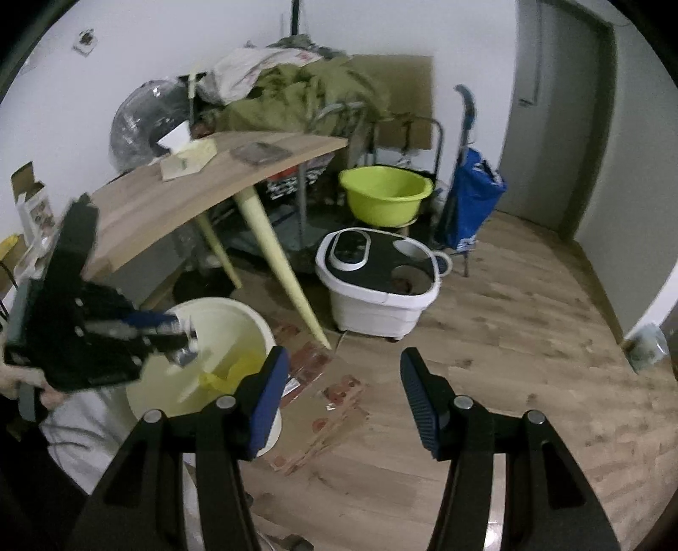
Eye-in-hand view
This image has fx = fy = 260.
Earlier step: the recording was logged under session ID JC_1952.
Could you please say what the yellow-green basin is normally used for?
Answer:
Holding water or washing things
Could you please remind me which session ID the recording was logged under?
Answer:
The recording was logged under session ID JC_1952.
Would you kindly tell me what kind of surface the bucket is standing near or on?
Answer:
It is on an indoor floor with a wood-plank look.
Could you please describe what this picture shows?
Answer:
A gripper's dark jaws are in the foreground of a cluttered room with a table, a cream bucket with something yellow inside, a yellow-green basin and a pile of fabric.
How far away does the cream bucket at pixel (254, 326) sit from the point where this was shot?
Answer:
0.356 m
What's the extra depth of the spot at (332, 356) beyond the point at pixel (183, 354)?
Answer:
0.378 m
